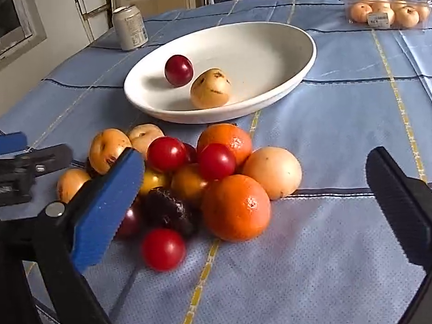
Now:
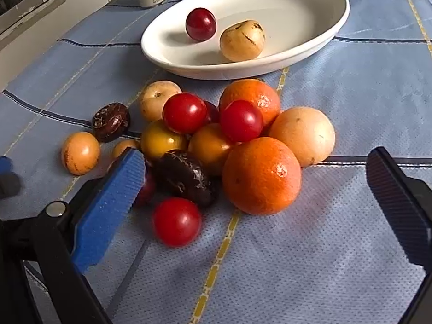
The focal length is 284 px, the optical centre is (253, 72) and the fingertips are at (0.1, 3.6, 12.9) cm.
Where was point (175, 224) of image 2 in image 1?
[163, 251]
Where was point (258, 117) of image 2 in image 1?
[231, 157]
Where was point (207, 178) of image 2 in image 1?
[189, 211]
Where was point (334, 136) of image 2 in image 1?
[301, 172]
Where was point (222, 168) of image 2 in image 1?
[201, 201]
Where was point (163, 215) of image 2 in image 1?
[151, 243]
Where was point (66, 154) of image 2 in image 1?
[60, 189]
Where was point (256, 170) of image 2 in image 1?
[231, 202]
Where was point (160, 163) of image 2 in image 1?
[146, 199]
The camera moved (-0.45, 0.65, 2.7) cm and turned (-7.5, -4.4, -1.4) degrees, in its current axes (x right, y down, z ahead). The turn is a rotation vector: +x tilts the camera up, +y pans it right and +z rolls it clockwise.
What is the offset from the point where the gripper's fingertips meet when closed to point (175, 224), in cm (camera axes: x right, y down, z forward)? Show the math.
Match in image 1: (163, 251)
Lens distortion: too large to triangulate
Depth ≈ 14.5 cm
Right of the camera ≈ -4.6 cm
Down from the camera ≈ 8.9 cm
From the fingertips = (right, down, depth) − fingertips = (-4.6, 8.9, 14.5) − (0.1, 3.6, 12.9) = (-4.7, 5.3, 1.6) cm
Between the fingers? no
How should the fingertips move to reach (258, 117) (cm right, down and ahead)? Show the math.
Match in image 1: (231, 157)
Lens distortion: small
Without the rotation = (231, 157) rotated by (7.5, 4.4, 1.4) degrees = (252, 117)
Disparity in x = 252 − 258 = -6 px, too small to triangulate
Depth ≈ 17.9 cm
Right of the camera = (x − centre x) × depth / focal length = (258 − 253) × 17.9 / 284 = 0.3 cm
Down from the camera = (y − centre y) × depth / focal length = (117 − 72) × 17.9 / 284 = 2.8 cm
From the fingertips = (right, down, depth) − fingertips = (0.3, 2.8, 17.9) − (0.1, 3.6, 12.9) = (0.2, -0.8, 5.0) cm
Between the fingers? no
